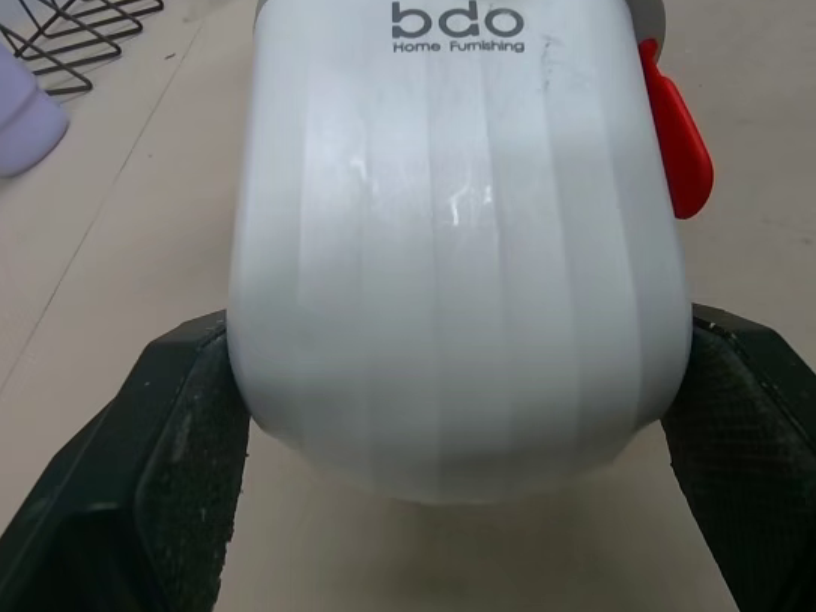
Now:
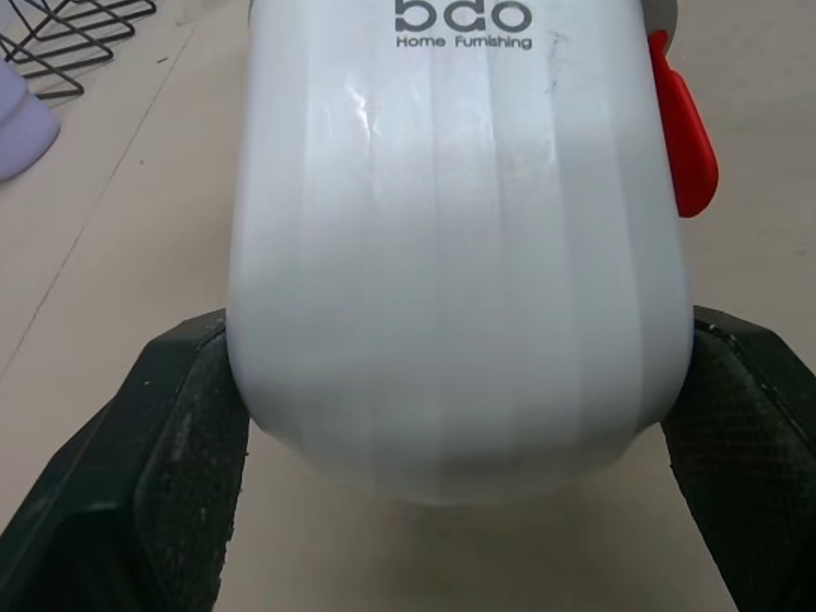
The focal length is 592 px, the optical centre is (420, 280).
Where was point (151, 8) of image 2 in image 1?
[158, 5]
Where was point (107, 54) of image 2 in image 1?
[115, 51]
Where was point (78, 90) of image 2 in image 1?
[87, 86]
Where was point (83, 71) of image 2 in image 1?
[92, 67]
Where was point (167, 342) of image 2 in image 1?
on the gripper
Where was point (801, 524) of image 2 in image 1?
on the gripper
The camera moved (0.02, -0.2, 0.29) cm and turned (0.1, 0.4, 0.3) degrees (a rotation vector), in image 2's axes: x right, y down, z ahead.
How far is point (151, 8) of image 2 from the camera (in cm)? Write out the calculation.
In image 1: (158, 5)
Lens distortion: small
Corrected for the turn = (158, 5) rotated by (-0.1, -0.4, -0.3) degrees = (152, 7)
Shift in x = 152 - 151 = 1 px, too small to triangulate
Depth ≈ 46.8 cm
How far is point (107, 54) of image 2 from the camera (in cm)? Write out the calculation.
In image 1: (115, 51)
Lens distortion: small
Corrected for the turn = (115, 51) rotated by (-0.1, -0.4, -0.3) degrees = (109, 53)
Shift in x = 109 - 107 = 2 px, too small to triangulate
Depth ≈ 44.0 cm
